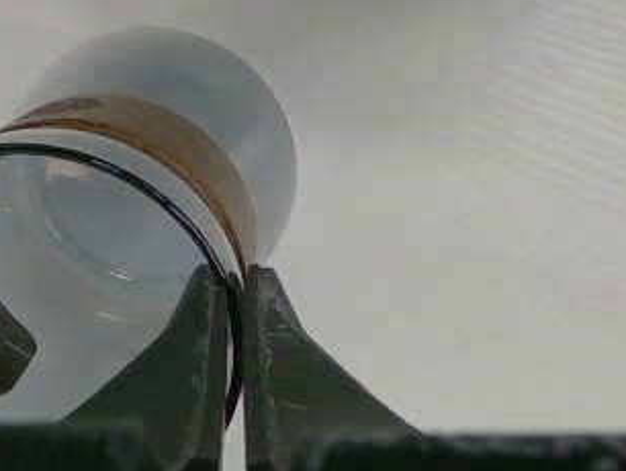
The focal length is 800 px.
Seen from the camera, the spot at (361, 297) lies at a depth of 0.309 meters.
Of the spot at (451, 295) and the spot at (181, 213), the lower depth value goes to the spot at (181, 213).
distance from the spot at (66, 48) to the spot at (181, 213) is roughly 0.185 meters
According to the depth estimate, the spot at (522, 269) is 0.298 meters from the camera.
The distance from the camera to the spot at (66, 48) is 0.303 meters.
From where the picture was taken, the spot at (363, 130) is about 0.295 meters away.
